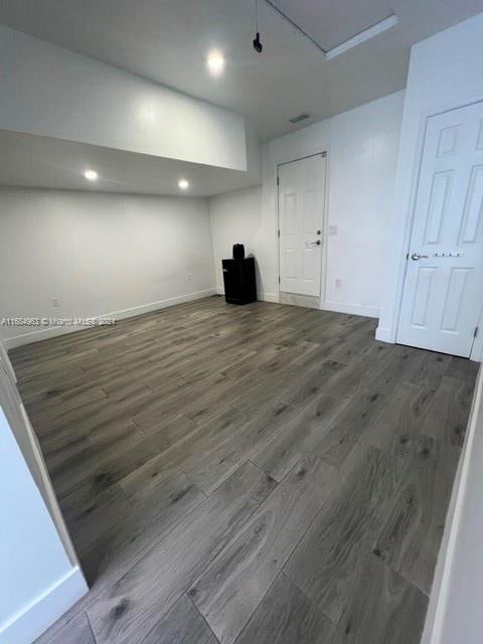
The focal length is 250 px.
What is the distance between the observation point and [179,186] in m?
3.85

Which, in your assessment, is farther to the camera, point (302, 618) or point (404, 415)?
point (404, 415)

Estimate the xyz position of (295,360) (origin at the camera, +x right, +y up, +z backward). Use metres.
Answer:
(0.52, -0.37, -2.45)

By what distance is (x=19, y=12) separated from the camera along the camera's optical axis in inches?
61.8

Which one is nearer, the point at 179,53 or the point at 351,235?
the point at 179,53

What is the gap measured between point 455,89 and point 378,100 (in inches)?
46.7

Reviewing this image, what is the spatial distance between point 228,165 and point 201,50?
1082 mm

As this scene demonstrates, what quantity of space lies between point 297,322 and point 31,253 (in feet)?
12.0

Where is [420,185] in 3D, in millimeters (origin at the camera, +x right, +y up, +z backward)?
(1578, 1204, -2252)

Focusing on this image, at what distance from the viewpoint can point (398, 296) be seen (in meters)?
2.55

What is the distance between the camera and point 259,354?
8.64ft

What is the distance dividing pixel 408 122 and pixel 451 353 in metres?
2.09

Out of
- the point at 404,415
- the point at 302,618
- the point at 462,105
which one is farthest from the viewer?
the point at 462,105

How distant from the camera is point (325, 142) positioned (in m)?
3.41

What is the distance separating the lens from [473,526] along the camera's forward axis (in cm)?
69

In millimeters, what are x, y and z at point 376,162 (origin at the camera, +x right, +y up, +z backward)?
(1638, 1931, -3086)

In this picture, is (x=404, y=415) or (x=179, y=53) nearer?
(x=404, y=415)

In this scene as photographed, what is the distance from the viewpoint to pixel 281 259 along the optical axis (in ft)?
14.3

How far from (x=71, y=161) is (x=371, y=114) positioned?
3.33 m

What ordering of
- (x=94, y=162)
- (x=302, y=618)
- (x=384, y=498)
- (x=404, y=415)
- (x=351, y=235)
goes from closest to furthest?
(x=302, y=618) → (x=384, y=498) → (x=404, y=415) → (x=94, y=162) → (x=351, y=235)

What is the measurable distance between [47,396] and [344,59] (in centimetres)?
387

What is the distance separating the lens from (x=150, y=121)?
2.35 metres

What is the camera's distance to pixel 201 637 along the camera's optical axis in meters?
0.79
